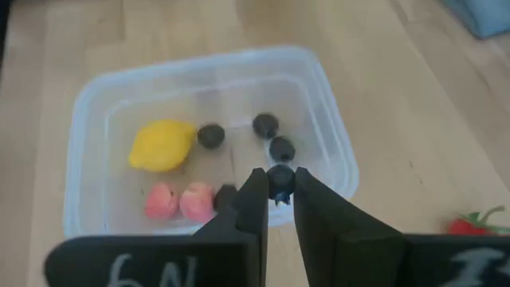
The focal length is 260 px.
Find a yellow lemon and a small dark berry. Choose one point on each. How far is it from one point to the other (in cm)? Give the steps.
Yellow lemon: pixel (165, 139), depth ≈ 22.9 cm
Small dark berry: pixel (282, 151), depth ≈ 24.6 cm
Gap across the image ≈ 10.7 cm
Depth gap = 24.6 - 22.9 = 1.7 cm
Distance = sqrt(gap across the image^2 + depth gap^2) = sqrt(10.7^2 + 1.7^2) = 10.8 cm
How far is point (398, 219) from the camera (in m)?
0.231
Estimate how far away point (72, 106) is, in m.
0.275
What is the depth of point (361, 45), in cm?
31.1
